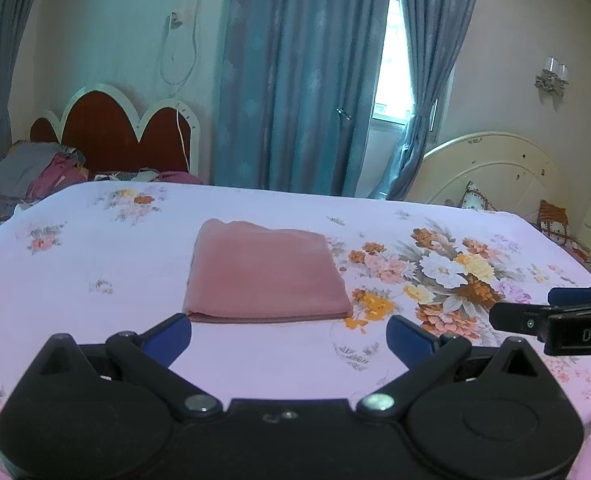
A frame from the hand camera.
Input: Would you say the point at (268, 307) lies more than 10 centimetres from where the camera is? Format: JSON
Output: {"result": true}
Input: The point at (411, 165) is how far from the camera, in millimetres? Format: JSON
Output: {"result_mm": 1624}
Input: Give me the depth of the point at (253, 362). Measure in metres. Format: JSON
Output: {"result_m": 0.302}
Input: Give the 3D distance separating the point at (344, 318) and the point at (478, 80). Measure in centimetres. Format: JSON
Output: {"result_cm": 191.5}
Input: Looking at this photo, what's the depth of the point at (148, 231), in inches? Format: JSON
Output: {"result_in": 23.7}
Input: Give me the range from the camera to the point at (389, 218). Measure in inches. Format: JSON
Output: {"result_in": 31.6}
